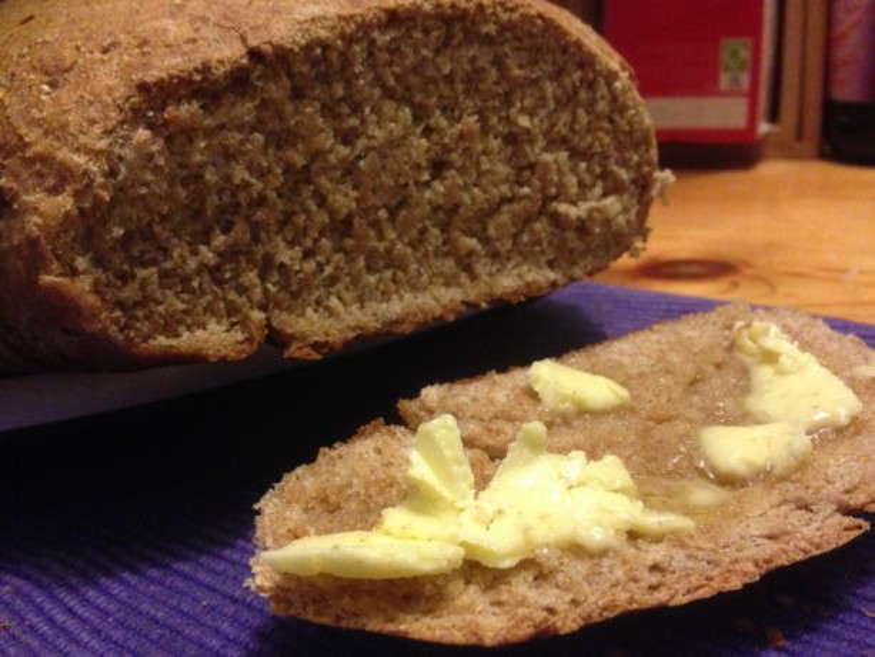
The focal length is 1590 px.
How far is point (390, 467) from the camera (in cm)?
27.5
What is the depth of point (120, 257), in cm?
29.1
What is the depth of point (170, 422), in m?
0.34
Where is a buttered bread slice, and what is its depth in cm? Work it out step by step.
Pixel: (583, 484)
Edges: (253, 570), (874, 403)
Size in pixels = √((874 − 253)² + (570 − 403)²) = 643 px
Physical size ≈ 10.7 cm
Depth = focal length × physical size / size in pixels = 1590 × 10.7 / 643 = 26.5 cm
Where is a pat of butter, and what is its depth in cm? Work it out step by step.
Pixel: (488, 514)
Edges: (261, 553), (685, 519)
Size in pixels = √((685 − 261)² + (553 − 519)²) = 425 px
Physical size ≈ 6.7 cm
Depth = focal length × physical size / size in pixels = 1590 × 6.7 / 425 = 25.1 cm
